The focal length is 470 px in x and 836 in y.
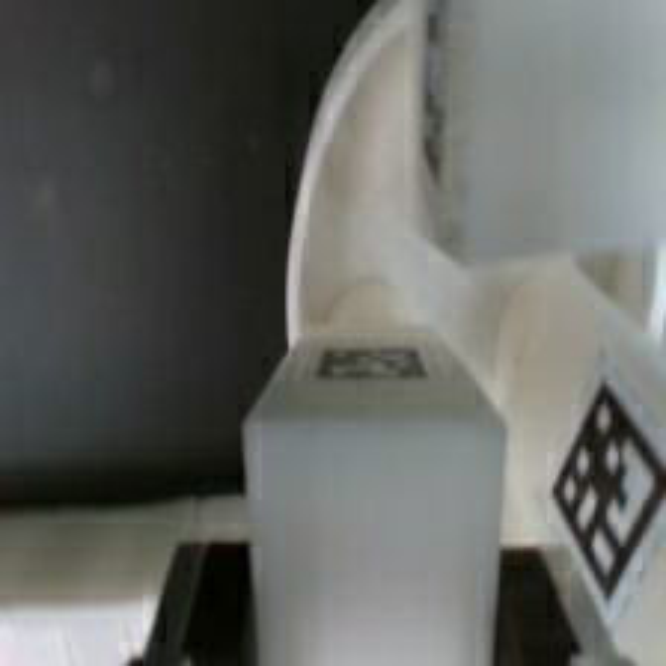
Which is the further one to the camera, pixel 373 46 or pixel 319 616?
pixel 373 46

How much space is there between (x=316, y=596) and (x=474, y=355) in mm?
95

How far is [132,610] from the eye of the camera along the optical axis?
0.15m

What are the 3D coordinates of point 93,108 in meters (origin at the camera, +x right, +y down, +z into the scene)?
(-0.075, -0.038, 0.145)

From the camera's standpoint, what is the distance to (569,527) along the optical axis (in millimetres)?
109

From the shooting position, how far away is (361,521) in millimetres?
70

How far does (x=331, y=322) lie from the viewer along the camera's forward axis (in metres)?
0.15

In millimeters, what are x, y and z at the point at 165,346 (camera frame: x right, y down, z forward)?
(-60, 4, 164)

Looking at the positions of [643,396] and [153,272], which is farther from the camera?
[153,272]

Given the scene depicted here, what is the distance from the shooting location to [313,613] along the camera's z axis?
0.07 m

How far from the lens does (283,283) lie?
0.524 feet

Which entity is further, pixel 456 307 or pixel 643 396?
pixel 456 307

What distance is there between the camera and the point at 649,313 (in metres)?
0.13

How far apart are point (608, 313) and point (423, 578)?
7.2 cm

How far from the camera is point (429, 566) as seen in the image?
0.07 meters

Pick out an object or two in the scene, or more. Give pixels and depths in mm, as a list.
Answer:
- round white seat [352,179]: 138 mm
- white leg block [370,492]: 69 mm

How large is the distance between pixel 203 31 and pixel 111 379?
3.04 inches
